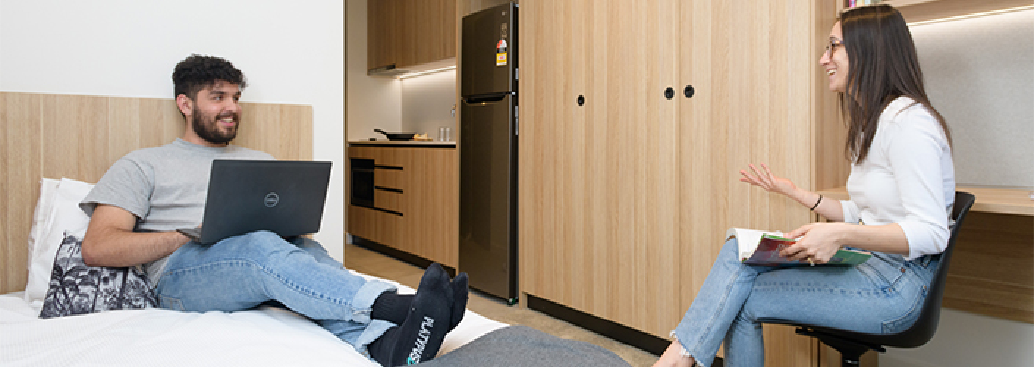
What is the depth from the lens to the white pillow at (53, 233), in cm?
154.7
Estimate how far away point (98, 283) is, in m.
1.365
